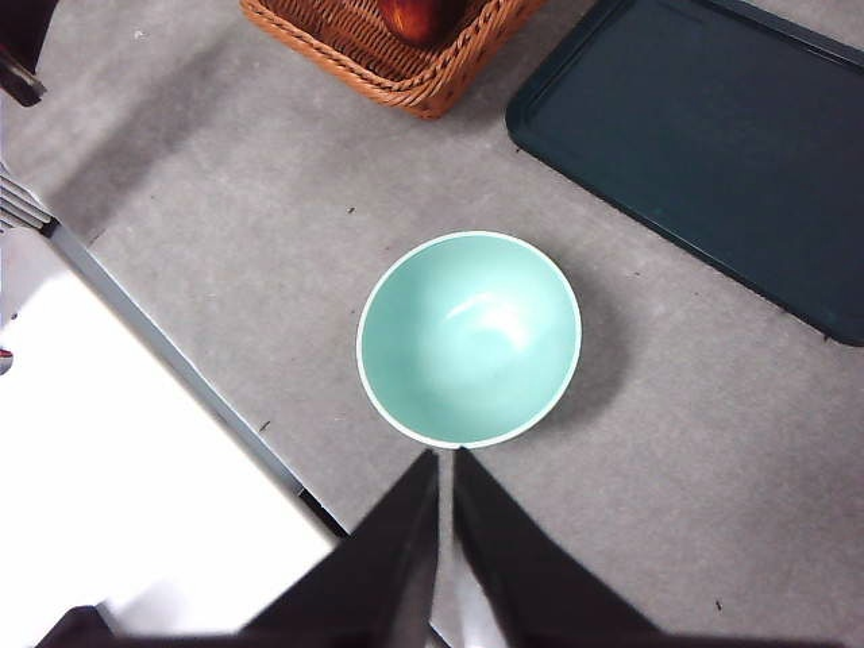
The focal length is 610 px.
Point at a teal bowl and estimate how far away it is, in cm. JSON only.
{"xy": [470, 338], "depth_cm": 37.5}
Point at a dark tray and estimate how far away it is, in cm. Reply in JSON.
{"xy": [716, 149], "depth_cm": 37.3}
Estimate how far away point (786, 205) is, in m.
0.351
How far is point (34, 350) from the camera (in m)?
0.455
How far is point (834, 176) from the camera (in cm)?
35.0
